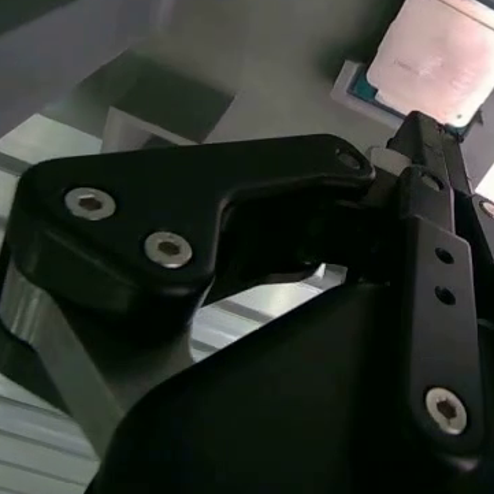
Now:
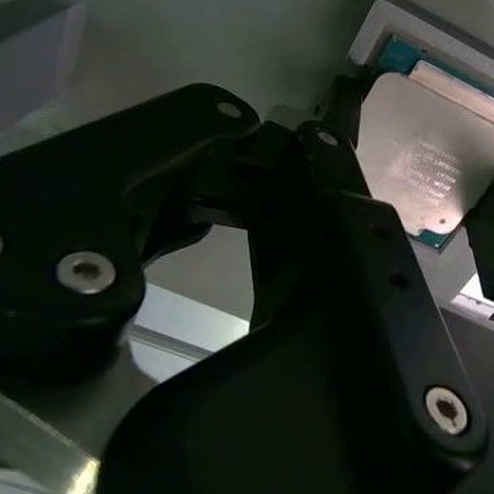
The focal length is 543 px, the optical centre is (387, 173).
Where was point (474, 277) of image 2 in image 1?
[485, 176]
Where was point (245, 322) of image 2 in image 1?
hidden
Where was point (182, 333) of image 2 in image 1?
hidden
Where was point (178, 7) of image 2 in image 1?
out of view
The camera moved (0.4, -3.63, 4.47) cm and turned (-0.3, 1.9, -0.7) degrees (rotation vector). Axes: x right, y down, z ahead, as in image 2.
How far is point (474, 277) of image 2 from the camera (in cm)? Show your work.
Same point in image 1: (485, 176)
Lens distortion: small
Corrected for the turn = (485, 176) rotated by (0.3, -1.9, 0.7) degrees = (466, 174)
Shift in y = 174 - 277 = -103 px
Pixels from centre = 174 - 173 = 1 px
Depth = (focal length · move down - pixels from centre · move ahead) / shift = (543 · (-3.63) - 1 · 4.47) / (-103) = (-1971.09 - 4.47) / (-103) = -1975.56 / (-103) = 19.2 cm
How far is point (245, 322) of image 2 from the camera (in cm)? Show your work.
Same point in image 1: hidden, so can't triangulate
Depth ≈ 21.4 cm
